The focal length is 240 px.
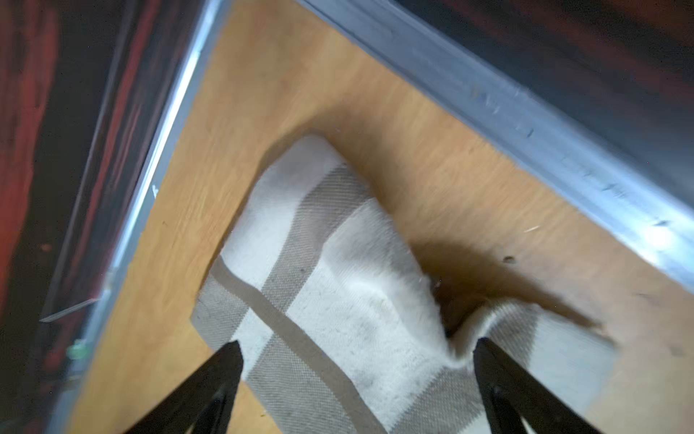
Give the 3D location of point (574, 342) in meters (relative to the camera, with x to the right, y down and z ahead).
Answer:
(0.136, 0.071, 0.146)

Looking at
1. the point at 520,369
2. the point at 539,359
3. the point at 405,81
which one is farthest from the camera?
the point at 405,81

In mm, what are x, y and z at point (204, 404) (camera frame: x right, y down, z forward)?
(-47, 57, 78)

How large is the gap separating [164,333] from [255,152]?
0.253 metres

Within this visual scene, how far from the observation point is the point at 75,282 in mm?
328

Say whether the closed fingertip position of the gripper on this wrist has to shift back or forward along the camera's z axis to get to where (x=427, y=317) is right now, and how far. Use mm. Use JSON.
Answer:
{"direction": "forward", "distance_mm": 45}

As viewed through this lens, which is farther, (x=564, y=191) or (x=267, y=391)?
(x=267, y=391)

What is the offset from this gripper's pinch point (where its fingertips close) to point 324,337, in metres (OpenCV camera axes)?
(-0.021, 0.044, 0.106)

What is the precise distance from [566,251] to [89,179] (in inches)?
17.61

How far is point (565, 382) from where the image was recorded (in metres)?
0.148

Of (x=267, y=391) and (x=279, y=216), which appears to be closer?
(x=279, y=216)

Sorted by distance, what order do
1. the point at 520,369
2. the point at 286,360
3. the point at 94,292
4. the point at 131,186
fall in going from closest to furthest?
the point at 520,369
the point at 286,360
the point at 131,186
the point at 94,292

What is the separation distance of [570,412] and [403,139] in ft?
0.534

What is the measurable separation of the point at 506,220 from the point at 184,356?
373 mm

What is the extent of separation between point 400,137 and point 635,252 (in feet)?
0.534

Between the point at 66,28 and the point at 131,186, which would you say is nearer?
the point at 66,28

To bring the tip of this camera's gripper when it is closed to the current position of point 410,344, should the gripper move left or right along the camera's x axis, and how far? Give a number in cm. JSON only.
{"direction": "right", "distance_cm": 4.4}

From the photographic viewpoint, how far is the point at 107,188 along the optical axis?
0.288 meters

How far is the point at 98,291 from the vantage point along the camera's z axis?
0.356 m

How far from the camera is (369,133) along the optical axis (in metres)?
0.195

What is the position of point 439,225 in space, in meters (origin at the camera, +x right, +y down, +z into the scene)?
(0.069, 0.007, 0.186)

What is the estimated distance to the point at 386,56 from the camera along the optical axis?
18.7 cm

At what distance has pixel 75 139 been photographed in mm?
235

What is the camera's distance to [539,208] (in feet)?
0.539

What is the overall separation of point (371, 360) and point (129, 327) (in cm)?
34.7

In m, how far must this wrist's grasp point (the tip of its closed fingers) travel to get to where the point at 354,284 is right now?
0.068

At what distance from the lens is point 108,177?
0.281 metres
